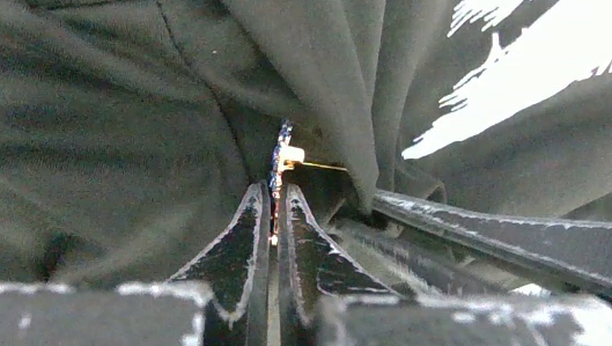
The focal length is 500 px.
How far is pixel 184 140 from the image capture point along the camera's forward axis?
0.466 ft

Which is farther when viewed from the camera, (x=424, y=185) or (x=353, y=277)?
(x=424, y=185)

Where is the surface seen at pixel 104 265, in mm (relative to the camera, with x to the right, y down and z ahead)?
(-57, 26, 142)

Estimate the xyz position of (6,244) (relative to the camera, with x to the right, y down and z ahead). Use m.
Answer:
(-0.079, 0.019, 0.129)

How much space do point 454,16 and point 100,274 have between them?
14.5 centimetres

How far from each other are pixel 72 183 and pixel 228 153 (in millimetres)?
44

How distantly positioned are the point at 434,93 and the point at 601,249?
3.31 inches

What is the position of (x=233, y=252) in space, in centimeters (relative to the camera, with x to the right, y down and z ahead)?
(-1.4, 1.5, 9.5)

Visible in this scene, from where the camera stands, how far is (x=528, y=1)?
19.2 centimetres

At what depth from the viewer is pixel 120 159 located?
5.40 inches

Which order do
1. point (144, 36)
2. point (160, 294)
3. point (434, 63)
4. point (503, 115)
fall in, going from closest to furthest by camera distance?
point (160, 294), point (144, 36), point (434, 63), point (503, 115)

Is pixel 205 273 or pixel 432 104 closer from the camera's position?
pixel 205 273

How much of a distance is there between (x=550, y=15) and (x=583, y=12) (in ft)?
0.066

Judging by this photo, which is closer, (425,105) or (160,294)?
(160,294)

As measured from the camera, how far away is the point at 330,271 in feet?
0.283

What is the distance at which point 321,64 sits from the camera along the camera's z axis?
12.9 cm

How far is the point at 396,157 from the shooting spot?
7.15 inches

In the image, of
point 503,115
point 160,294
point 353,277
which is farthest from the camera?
point 503,115

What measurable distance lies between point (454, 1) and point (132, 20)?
4.46 inches

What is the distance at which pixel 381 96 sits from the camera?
16.7cm

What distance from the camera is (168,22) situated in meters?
0.123

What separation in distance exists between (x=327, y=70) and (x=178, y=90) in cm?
4.1

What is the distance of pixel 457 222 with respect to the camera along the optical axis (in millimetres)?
137
